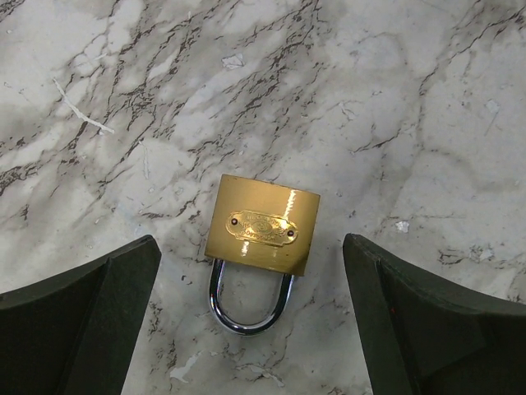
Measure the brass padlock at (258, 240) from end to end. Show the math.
Physical size ≈ 7.2 cm
Opposite edges: (238, 333), (271, 184)
Apparent size = sqrt((271 - 238)^2 + (333 - 184)^2) = 153 px
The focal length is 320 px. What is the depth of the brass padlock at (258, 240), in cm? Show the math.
Distance = focal length * physical size / apparent size = 320 * 7.2 / 153 = 15.1 cm
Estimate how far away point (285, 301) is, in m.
0.155
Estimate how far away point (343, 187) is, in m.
0.166
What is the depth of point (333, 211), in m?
0.165
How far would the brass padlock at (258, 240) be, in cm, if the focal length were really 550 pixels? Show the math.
Distance = focal length * physical size / apparent size = 550 * 7.2 / 153 = 25.9 cm
